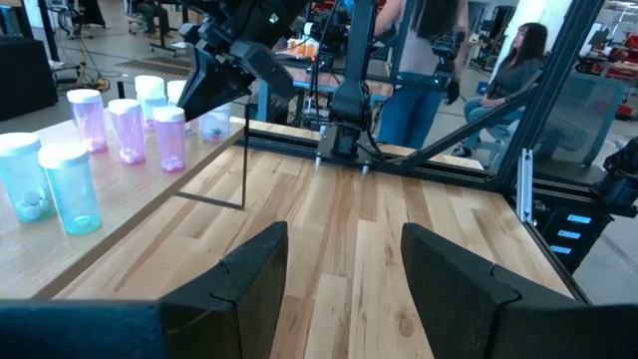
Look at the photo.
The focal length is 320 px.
What's the sideways correction so the jaws line up with the bottle near (x=23, y=176), in millimetres? Reply in plain English.
For the bottle near (x=23, y=176): 220 mm to the left.

How far must the fingertips go to be at the white cap near (x=81, y=96), in millimetres? Reply in plain English.
332 mm from the fingertips.

What's the camera's distance to the bottle near (x=23, y=176), in millimetres? Reply in plain English.
It's roughly 224 mm from the lens.

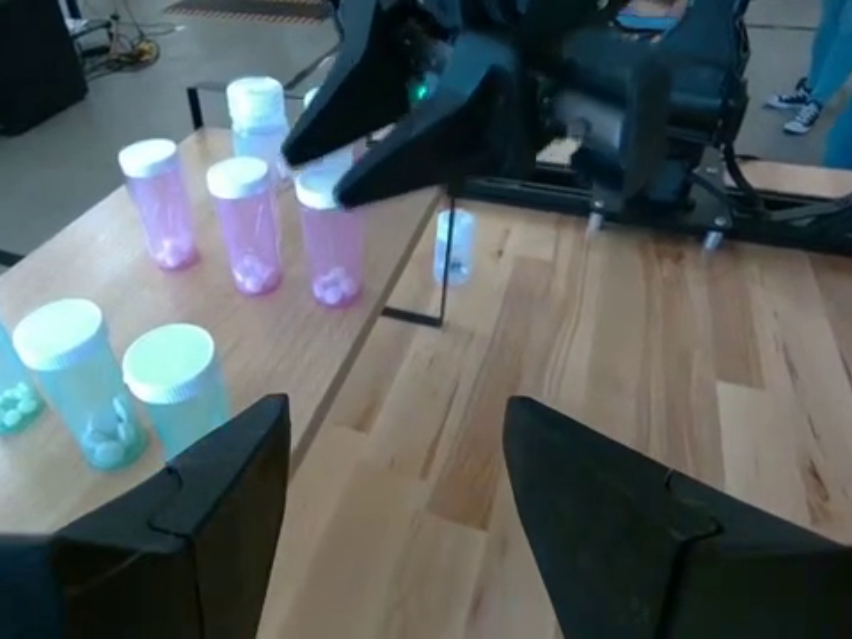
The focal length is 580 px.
What's the sideways correction so the jaws line up with the pink bottle near (x=148, y=158), in millimetres? Reply in plain English.
For the pink bottle near (x=148, y=158): 106 mm to the left.

How far must the fingertips go to be at the white cap near (x=171, y=357), in millimetres? Reply in plain English.
83 mm from the fingertips.

What's the camera's distance to the pink bottle near (x=148, y=158), in millimetres? Reply in plain English.
It's roughly 265 mm from the lens.

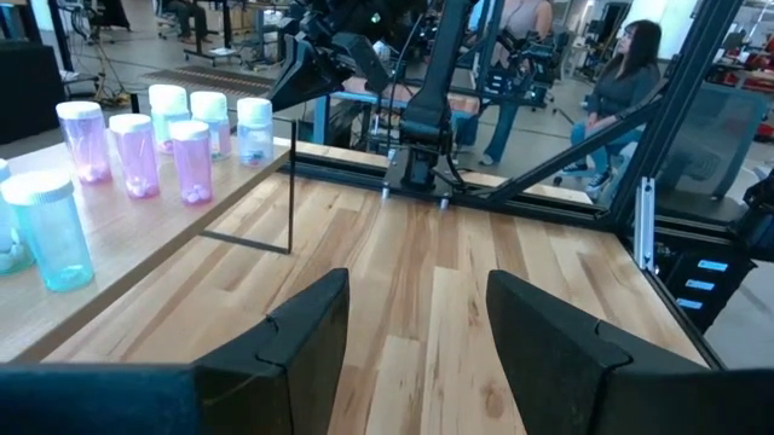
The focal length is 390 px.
What's the sideways correction so the jaws line up with the white cap near (x=30, y=187), in millimetres? Reply in plain English.
For the white cap near (x=30, y=187): 186 mm to the left.

What's the camera's distance to the white cap near (x=30, y=187), in millimetres? Reply in plain English.
It's roughly 189 mm from the lens.

